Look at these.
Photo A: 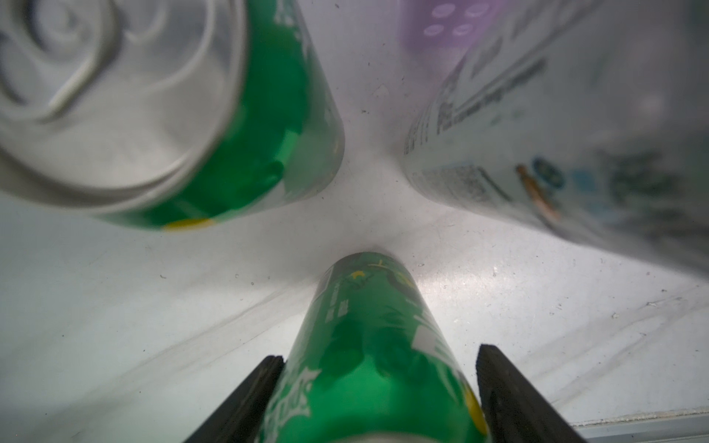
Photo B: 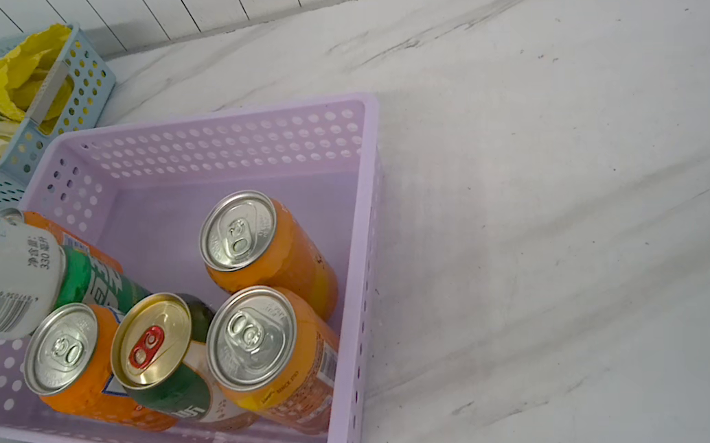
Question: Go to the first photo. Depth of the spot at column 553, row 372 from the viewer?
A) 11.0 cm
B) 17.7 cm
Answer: B)

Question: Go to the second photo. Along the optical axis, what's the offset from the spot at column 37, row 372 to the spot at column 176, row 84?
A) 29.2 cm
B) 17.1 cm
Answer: A)

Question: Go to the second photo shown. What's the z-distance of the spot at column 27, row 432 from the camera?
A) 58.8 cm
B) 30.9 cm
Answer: B)

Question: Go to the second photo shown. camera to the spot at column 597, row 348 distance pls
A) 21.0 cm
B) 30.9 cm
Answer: B)

